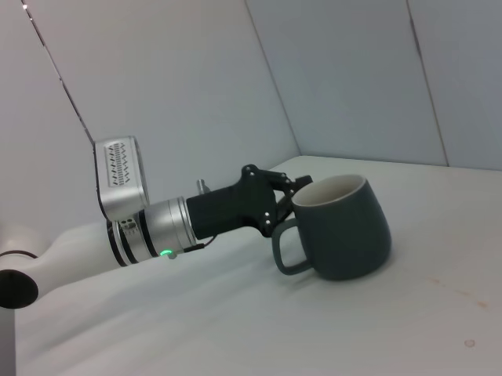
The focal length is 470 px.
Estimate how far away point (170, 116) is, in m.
0.888
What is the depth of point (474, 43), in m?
0.541
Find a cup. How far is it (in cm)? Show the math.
Position in the image: (340, 221)
Edge pixels: (272, 245), (384, 217)
Size in the image = sqrt((384 - 272)^2 + (245 - 217)^2) = 115 px
Actual size ≈ 11.9 cm
Depth = focal length * actual size / size in the image = 470 * 11.9 / 115 = 48.6 cm
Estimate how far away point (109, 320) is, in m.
0.588
